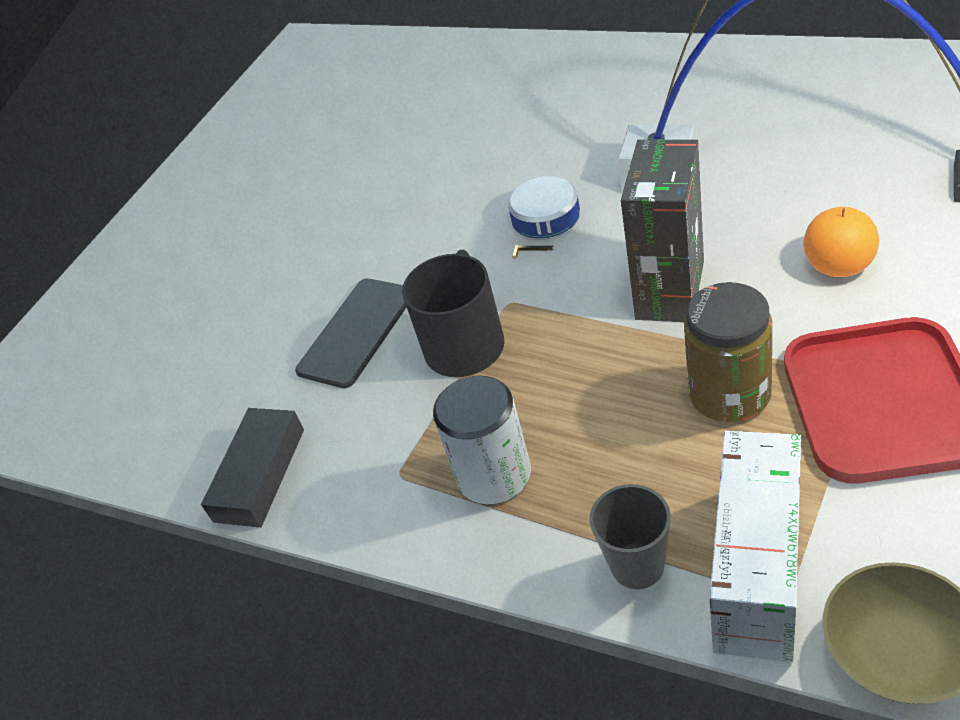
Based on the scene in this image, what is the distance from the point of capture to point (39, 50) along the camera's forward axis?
3972mm

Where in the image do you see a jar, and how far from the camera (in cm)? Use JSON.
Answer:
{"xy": [729, 351], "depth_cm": 89.8}

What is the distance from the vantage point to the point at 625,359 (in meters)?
1.055

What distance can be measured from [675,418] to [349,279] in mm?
456

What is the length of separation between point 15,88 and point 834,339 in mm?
3649

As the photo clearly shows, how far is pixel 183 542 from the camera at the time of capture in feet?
7.154

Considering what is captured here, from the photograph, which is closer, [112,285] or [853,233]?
[853,233]

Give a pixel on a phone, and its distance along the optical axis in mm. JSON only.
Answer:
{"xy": [353, 334], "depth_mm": 1154}

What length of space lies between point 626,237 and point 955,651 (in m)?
0.471

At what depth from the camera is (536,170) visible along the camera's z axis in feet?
4.295

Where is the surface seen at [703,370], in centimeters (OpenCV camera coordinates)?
(20.6, 1.0, 92.9)

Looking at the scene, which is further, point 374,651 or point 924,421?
point 374,651

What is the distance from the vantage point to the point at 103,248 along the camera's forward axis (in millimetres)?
1383

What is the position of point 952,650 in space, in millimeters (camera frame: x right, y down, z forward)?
(364, 224, 777)

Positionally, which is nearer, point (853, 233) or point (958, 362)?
point (958, 362)

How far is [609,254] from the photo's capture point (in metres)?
1.172

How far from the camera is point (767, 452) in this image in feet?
2.739

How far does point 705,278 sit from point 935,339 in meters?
0.244

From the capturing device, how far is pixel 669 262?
1.017 meters
